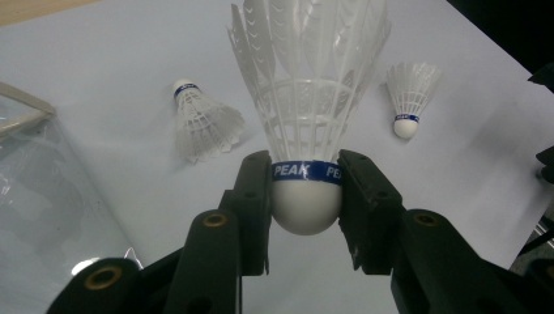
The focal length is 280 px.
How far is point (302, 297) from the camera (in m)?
0.24
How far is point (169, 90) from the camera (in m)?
0.29
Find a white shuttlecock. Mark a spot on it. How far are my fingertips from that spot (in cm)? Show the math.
Where the fingertips would meet: pixel (303, 173), depth ≈ 11.2 cm
White shuttlecock: pixel (412, 77), depth ≈ 31.1 cm
Ahead = object depth - fingertip depth = 31.1 - 11.2 = 19.9 cm
Right of the fingertips ≈ 14.0 cm
Down from the fingertips ≈ -9.3 cm
Distance = √(ahead² + right² + down²) = √(19.9² + 14.0² + (-9.3)²) = 26.0 cm
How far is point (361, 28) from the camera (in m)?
0.08
